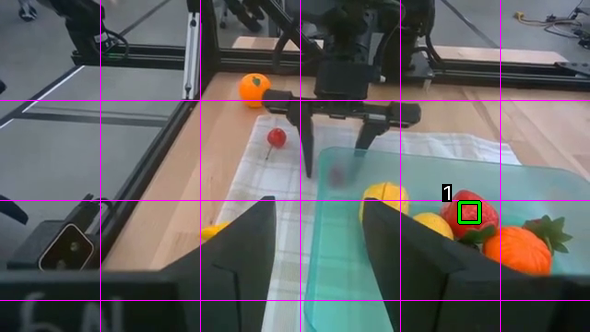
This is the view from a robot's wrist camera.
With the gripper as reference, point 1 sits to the right.
